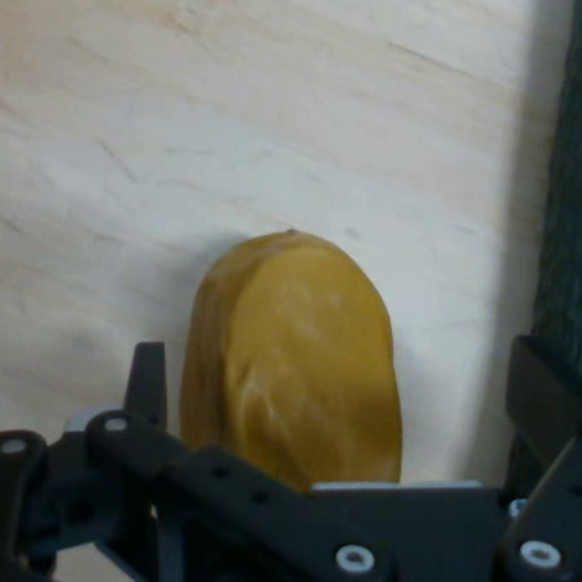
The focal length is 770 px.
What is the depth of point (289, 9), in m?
0.260
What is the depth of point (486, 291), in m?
0.249
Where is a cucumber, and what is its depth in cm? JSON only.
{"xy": [577, 184], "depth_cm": 23.4}
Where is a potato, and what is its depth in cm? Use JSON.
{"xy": [294, 356], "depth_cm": 18.4}
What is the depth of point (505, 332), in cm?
24.7
